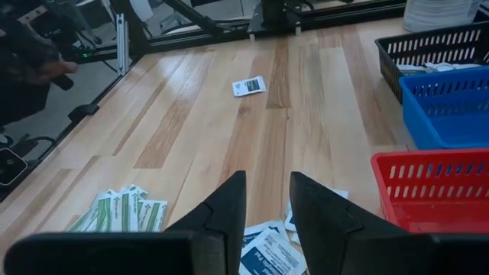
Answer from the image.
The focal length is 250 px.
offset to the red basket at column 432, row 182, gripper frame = right by 14.8 cm, then down by 5.3 cm, then forward by 8.6 cm
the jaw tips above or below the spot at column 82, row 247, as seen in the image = above
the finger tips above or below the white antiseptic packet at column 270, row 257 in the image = above
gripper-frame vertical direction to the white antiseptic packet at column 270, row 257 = down
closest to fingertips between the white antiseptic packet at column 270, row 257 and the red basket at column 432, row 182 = white antiseptic packet
